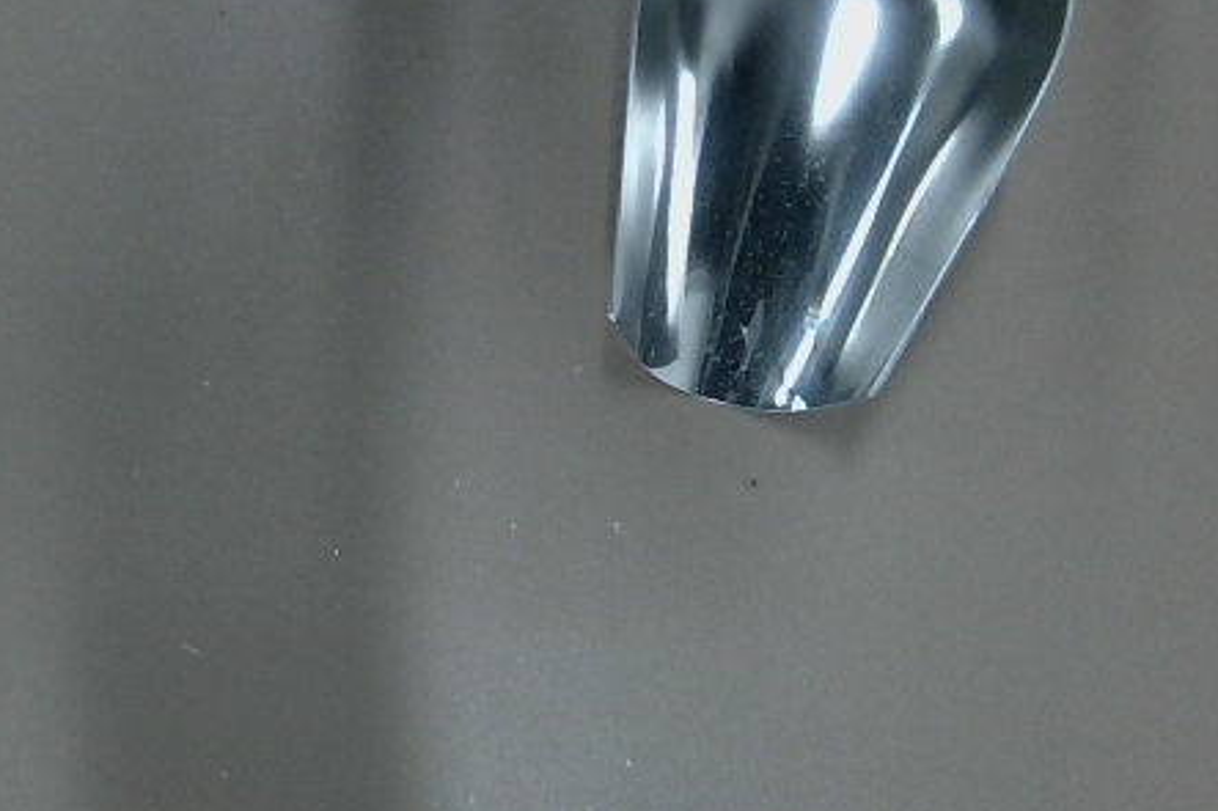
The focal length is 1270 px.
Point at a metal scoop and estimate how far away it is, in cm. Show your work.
Location: (853, 17)
Edges: (633, 57), (1027, 120)
Span in pixels = sqrt((1027 - 633)**2 + (120 - 57)**2) = 399 px
True span ~ 9.3 cm
Depth = focal length * true span / span in pixels = 1270 * 9.3 / 399 = 29.6 cm
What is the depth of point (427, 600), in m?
0.340
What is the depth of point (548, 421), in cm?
33.7
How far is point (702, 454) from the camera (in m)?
0.337
